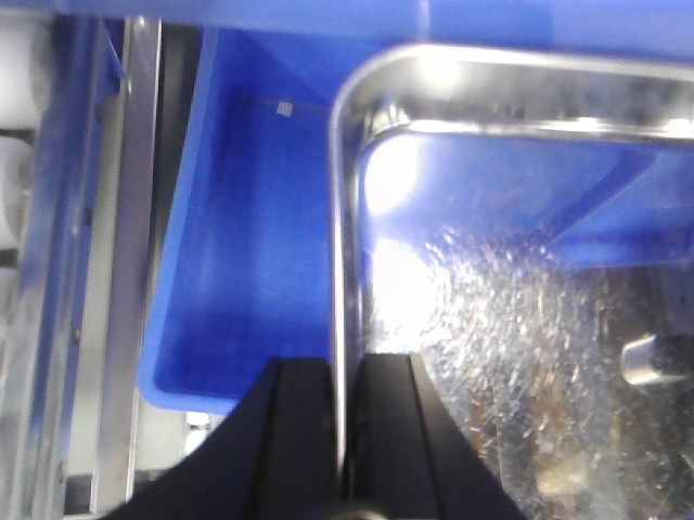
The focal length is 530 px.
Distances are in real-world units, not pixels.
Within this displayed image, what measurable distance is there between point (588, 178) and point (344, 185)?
0.095 meters

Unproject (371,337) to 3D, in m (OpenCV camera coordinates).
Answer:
(0.011, 0.030, 0.158)

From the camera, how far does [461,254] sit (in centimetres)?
17.6

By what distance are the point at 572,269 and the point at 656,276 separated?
0.109 ft

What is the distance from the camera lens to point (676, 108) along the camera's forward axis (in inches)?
7.10

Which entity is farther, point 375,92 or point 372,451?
point 375,92

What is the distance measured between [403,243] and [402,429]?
87mm

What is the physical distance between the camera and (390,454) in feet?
0.272

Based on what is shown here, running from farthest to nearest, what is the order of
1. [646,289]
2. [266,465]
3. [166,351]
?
1. [166,351]
2. [646,289]
3. [266,465]

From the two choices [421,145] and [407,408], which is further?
[421,145]

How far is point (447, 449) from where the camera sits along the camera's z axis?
8.3 centimetres

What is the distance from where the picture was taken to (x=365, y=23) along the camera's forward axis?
0.144 metres

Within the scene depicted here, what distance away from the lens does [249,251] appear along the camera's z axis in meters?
0.652

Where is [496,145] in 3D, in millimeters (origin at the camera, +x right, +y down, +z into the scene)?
(55, -30, 183)

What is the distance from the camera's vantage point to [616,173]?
0.190 metres

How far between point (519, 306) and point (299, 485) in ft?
0.388

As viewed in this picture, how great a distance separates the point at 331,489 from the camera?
78 millimetres

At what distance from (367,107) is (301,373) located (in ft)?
0.303

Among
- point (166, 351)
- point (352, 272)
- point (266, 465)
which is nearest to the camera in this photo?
point (266, 465)

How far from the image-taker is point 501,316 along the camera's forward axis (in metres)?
0.173

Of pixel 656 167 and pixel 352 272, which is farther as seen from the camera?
pixel 656 167

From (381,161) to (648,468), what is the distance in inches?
5.07

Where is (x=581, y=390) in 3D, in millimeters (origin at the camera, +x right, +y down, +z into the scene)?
(78, 49, 170)
